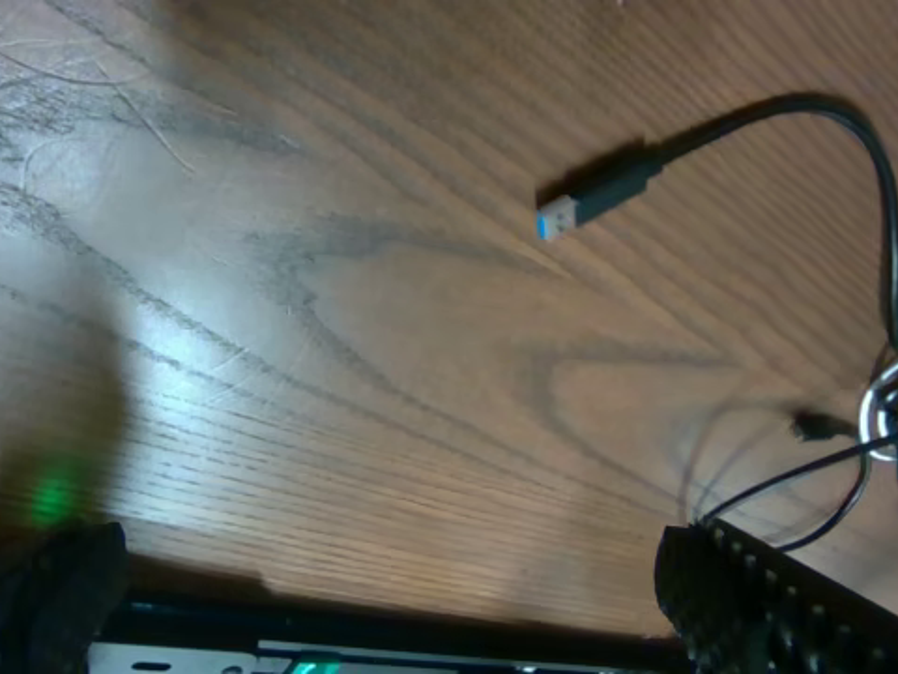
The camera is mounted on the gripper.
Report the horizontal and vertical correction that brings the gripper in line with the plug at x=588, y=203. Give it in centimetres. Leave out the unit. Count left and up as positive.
[-6.5, 2.3]
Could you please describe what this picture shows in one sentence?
A wooden surface is seen from above, with dark cables on the right and parts of dark equipment along the bottom edge.
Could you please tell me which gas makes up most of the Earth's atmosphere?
Nitrogen
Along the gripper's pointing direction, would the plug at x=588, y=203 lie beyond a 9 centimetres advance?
Yes.
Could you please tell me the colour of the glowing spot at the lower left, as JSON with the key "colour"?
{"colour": "green"}
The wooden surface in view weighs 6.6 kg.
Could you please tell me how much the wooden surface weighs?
6.6 kg
